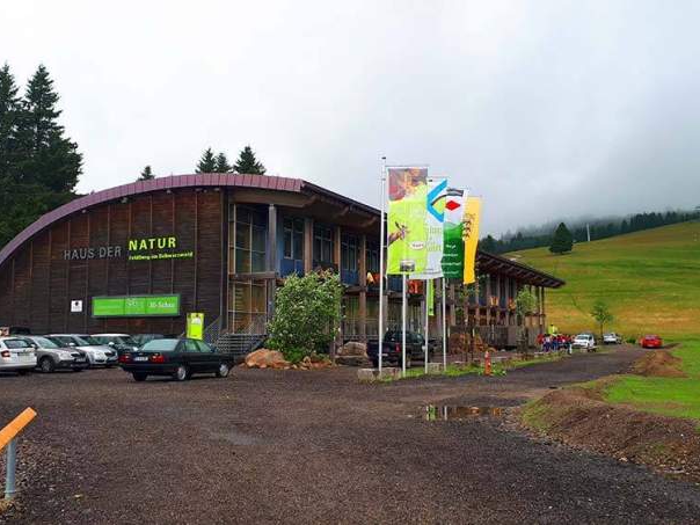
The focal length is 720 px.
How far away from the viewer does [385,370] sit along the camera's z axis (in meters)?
25.9

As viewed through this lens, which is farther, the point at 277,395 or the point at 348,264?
the point at 348,264

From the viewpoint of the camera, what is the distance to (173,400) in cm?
1717

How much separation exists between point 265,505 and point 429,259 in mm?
19564

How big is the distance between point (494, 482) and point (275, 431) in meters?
4.96

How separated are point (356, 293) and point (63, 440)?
3730 cm

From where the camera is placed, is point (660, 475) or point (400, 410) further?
point (400, 410)

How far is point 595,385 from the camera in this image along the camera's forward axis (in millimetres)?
18799

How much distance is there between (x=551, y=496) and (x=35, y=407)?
11872mm

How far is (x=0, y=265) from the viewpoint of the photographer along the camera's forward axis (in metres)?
45.5

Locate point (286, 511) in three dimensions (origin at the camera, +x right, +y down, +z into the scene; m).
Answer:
(-0.60, 2.35, 6.77)

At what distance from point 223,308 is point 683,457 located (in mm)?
31719

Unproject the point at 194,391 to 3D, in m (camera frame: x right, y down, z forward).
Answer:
(-4.32, 3.57, 19.84)

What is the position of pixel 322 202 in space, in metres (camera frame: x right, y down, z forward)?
(-1.49, -3.29, 39.20)

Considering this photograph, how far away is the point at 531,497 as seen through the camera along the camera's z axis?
24.3ft

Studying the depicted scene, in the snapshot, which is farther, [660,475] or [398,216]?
[398,216]

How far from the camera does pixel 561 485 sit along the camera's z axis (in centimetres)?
804

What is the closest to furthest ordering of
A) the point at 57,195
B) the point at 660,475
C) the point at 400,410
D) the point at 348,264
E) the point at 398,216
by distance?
1. the point at 660,475
2. the point at 400,410
3. the point at 398,216
4. the point at 348,264
5. the point at 57,195

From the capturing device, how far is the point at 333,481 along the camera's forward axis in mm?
8131

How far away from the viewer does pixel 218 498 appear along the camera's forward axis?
23.8ft

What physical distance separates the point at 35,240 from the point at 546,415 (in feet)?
131

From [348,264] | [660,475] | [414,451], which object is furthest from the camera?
[348,264]

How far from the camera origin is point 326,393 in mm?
19882
